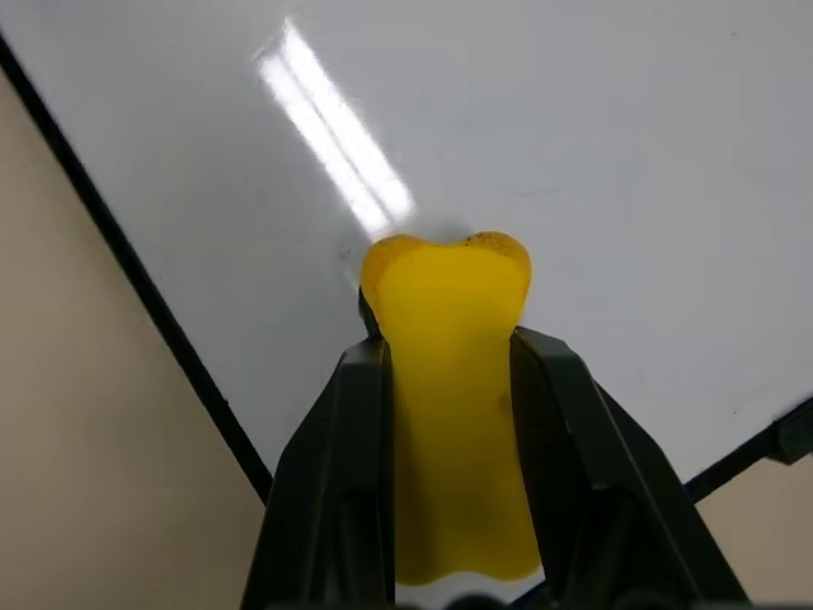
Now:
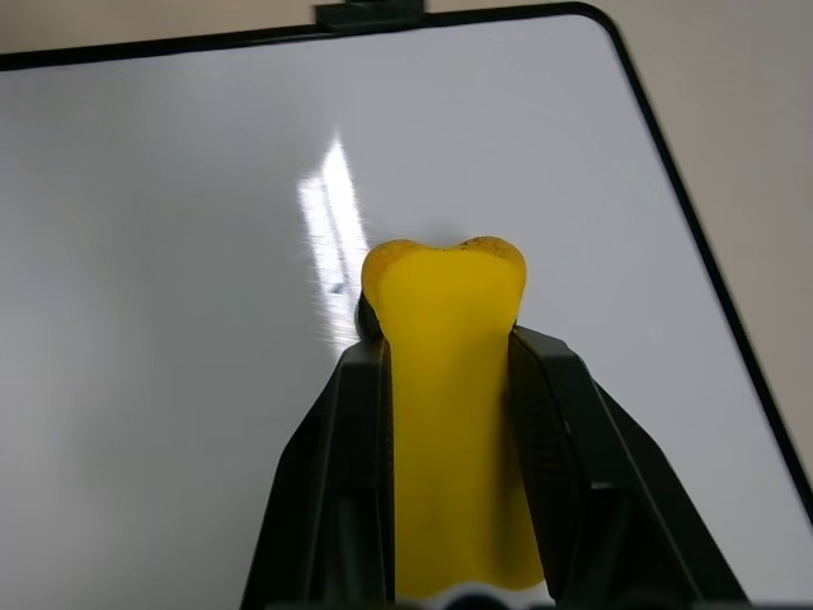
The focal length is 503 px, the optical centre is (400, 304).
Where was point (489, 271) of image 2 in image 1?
moved
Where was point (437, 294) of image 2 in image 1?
moved
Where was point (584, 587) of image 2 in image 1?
on the gripper
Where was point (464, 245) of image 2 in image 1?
moved
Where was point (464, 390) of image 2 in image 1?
moved
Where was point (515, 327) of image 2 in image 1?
on the gripper
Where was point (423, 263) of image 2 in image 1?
moved
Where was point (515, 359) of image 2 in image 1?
on the gripper
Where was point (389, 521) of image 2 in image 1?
on the gripper
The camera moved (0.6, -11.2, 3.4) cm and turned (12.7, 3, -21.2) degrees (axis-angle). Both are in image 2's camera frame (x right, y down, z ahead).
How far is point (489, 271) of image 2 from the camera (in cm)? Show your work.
Match in image 1: it moved, so can't triangulate
Depth: about 9.8 cm
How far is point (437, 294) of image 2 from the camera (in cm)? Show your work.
Match in image 1: it moved, so can't triangulate
Depth: about 9.6 cm
